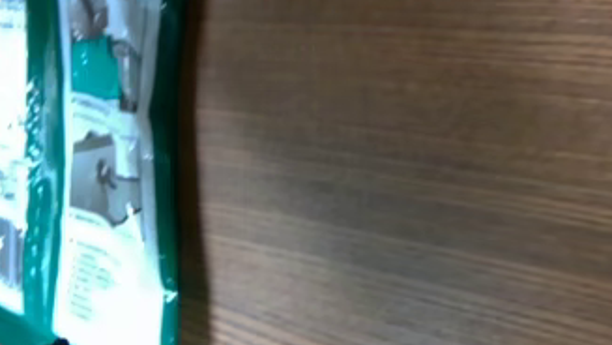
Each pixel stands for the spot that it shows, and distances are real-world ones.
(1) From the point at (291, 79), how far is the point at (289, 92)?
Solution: As the crow flies, the point at (291, 79) to the point at (289, 92) is 0.4 centimeters.
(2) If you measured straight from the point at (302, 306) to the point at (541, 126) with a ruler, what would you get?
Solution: From the point at (302, 306) to the point at (541, 126) it is 10.5 centimeters.
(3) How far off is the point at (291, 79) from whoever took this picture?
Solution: The point at (291, 79) appears at a camera distance of 20.0 centimeters.
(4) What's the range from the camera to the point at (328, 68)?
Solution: The estimated depth of the point at (328, 68) from the camera is 19.1 centimeters.
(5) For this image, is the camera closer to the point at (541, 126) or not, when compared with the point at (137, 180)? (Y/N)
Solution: Y
